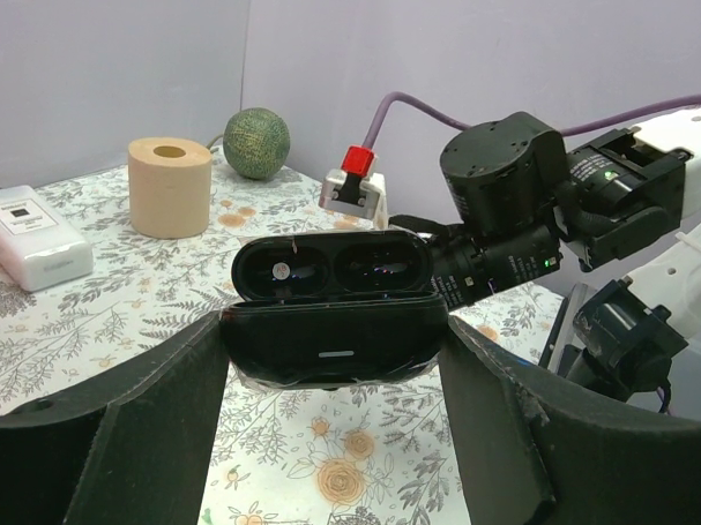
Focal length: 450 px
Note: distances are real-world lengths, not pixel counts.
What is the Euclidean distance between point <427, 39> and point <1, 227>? 25.5 inches
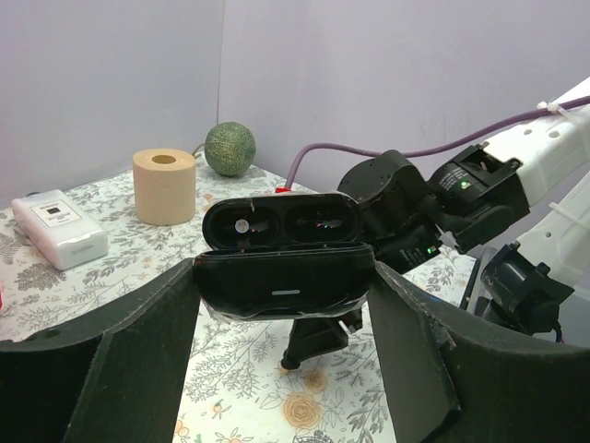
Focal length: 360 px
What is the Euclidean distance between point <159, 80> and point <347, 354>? 27.6 inches
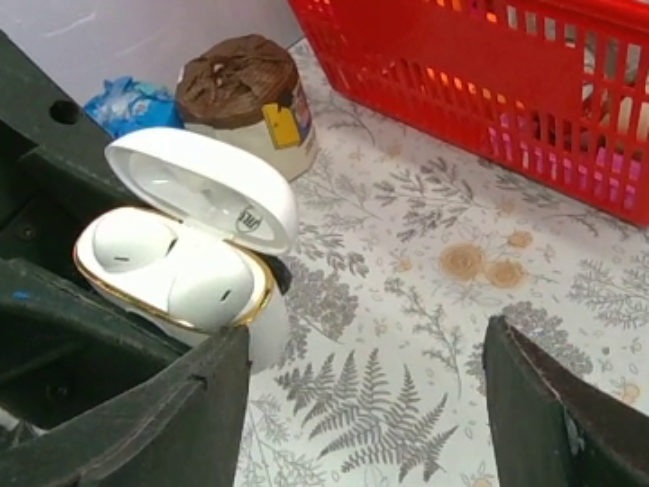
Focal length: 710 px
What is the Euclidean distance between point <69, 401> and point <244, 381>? 3.2 inches
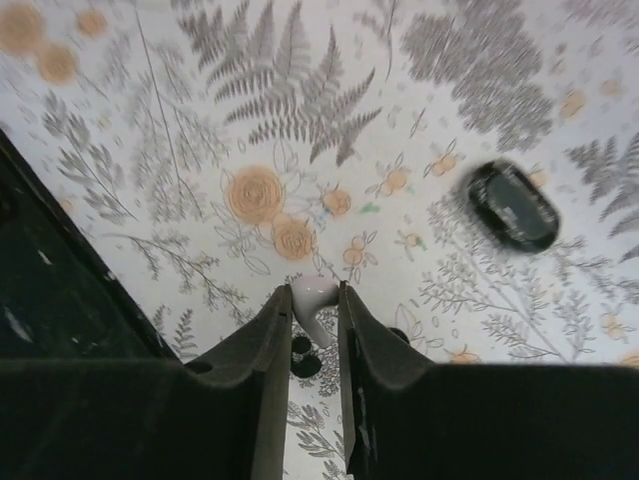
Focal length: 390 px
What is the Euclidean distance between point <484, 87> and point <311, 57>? 4.8 inches
